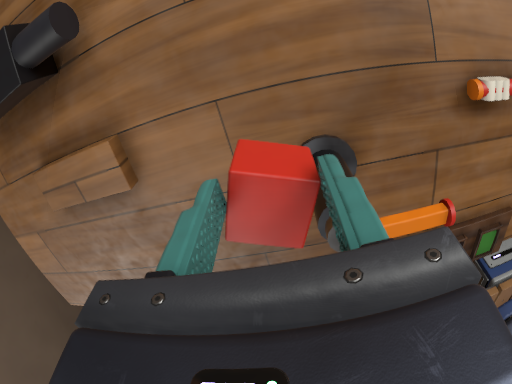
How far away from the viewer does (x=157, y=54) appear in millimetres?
282

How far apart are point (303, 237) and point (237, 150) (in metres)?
0.067

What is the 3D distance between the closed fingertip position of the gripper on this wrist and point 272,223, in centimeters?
2.4

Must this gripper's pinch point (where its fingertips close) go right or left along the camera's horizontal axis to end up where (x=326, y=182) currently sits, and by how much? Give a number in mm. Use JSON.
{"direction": "right", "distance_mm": 24}

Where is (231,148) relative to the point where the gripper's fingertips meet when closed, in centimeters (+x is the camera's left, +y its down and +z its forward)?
(4.0, -5.2, 19.4)

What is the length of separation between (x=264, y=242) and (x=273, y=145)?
63mm

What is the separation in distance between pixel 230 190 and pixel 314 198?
46 millimetres

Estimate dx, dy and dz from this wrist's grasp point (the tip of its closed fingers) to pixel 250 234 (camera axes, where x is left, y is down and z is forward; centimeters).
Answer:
(1.1, 3.1, 0.6)

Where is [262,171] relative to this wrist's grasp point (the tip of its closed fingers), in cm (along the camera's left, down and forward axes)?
(0.5, -0.5, -1.2)

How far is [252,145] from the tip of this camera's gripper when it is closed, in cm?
3.2

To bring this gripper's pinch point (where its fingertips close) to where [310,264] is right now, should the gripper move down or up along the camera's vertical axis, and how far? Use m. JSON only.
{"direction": "down", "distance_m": 0.024}

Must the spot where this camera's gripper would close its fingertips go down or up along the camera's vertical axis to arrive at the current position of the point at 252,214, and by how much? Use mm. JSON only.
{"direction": "down", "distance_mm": 19}

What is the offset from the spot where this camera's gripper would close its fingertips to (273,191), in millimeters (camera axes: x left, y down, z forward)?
(-1, 5, -10)

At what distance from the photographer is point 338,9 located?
246 mm

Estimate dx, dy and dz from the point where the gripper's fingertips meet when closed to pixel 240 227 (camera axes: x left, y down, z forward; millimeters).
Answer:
(17, 27, 4)

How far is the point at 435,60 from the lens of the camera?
26.2 centimetres

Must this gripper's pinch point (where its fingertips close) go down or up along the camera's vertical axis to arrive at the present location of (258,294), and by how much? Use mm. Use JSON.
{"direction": "down", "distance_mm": 30}

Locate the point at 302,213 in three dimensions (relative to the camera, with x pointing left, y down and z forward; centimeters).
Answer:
(-2.6, 1.2, 14.9)

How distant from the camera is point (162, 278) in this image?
71 mm

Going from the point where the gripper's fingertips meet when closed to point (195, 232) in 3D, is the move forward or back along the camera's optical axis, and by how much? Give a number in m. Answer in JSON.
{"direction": "back", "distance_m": 0.042}
